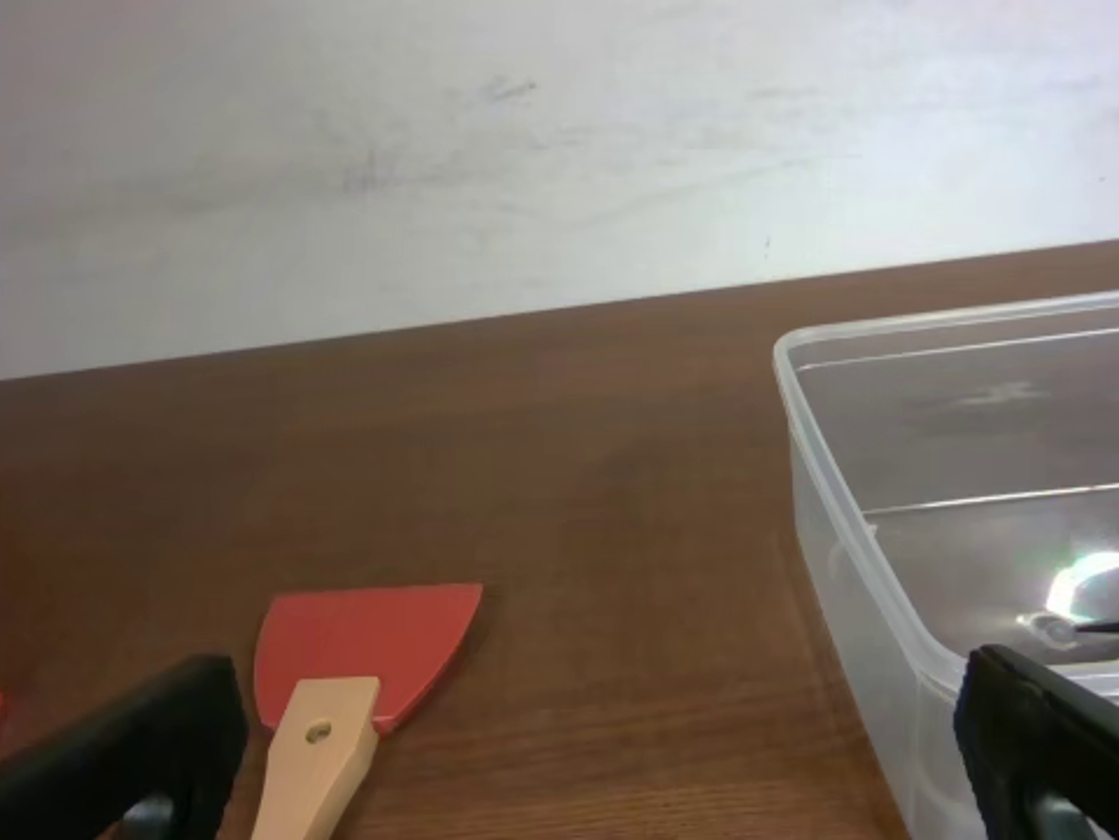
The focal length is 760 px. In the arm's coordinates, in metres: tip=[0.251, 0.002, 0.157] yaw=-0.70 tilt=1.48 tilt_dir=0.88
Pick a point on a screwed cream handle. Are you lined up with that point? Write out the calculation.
Screwed cream handle: pixel (320, 750)
Spot straight below the gripper: below the picture
Error right in the picture ≈ -0.119 m
Error up in the picture ≈ 0.105 m
Picture right, in the arm's axes = (cos(yaw), sin(yaw)) = (cos(-0.70), sin(-0.70)) = (0.765, -0.644)
Picture up, in the arm's axes = (-sin(yaw), cos(yaw)) = (0.644, 0.765)
Move = error right × picture right + error up × picture up = -0.119 × (0.765, -0.644) + 0.105 × (0.644, 0.765) = (-0.023, 0.157) m
Goal = tip + move = (0.251, 0.002) + (-0.023, 0.157) = (0.228, 0.159) m
Distance to move = √((-0.023)² + 0.157²) = 0.159 m
Lined up (within 0.02 m)? 0.159 ≥ 0.02, so no
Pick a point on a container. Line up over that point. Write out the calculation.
Container: pixel (1073, 453)
Spot straight below the gripper: below the picture
Error right in the picture ≈ 0.204 m
Error up in the picture ≈ 0.230 m
Picture right, in the arm's axes = (cos(yaw), sin(yaw)) = (cos(-0.70), sin(-0.70)) = (0.765, -0.644)
Picture up, in the arm's axes = (-sin(yaw), cos(yaw)) = (0.644, 0.765)
Move = error right × picture right + error up × picture up = 0.204 × (0.765, -0.644) + 0.230 × (0.644, 0.765) = (0.304, 0.045) m
Goal = tip + move = (0.251, 0.002) + (0.304, 0.045) = (0.555, 0.047) m
Distance to move = √(0.304² + 0.045²) = 0.307 m
Lined up to begin with (within 0.02 m)? 0.307 ≥ 0.02, so no
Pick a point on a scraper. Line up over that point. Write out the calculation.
Scraper: pixel (357, 645)
Spot straight below the gripper: below the picture
Error right in the picture ≈ -0.120 m
Error up in the picture ≈ 0.155 m
Picture right, in the arm's axes = (cos(yaw), sin(yaw)) = (cos(-0.70), sin(-0.70)) = (0.765, -0.644)
Picture up, in the arm's axes = (-sin(yaw), cos(yaw)) = (0.644, 0.765)
Move = error right × picture right + error up × picture up = -0.120 × (0.765, -0.644) + 0.155 × (0.644, 0.765) = (0.008, 0.196) m
Goal = tip + move = (0.251, 0.002) + (0.008, 0.196) = (0.259, 0.198) m
Distance to move = √(0.008² + 0.196²) = 0.196 m
Lined up to begin with (within 0.02 m)? 0.196 ≥ 0.02, so no
